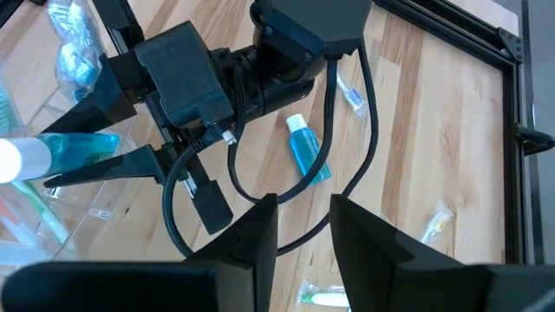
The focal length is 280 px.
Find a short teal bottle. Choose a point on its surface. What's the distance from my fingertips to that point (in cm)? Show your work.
Where the fingertips would meet: pixel (305, 204), depth ≈ 10.9 cm
Short teal bottle: pixel (41, 156), depth ≈ 15.1 cm
Forward = object depth - fingertip depth = 15.1 - 10.9 = 4.2 cm
Right of the fingertips ≈ -13.9 cm
Down from the fingertips ≈ -1.9 cm
Total distance = √(forward² + right² + down²) = √(4.2² + (-13.9)² + (-1.9)²) = 14.6 cm
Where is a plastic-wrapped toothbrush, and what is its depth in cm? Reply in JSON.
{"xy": [357, 102], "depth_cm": 41.5}
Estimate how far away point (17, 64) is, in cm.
29.6
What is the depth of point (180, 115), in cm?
14.5
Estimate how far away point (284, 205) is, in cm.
34.3
